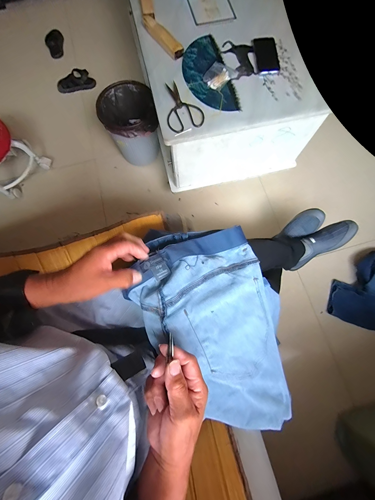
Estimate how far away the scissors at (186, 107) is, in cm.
63.8
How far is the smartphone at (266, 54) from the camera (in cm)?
69.9
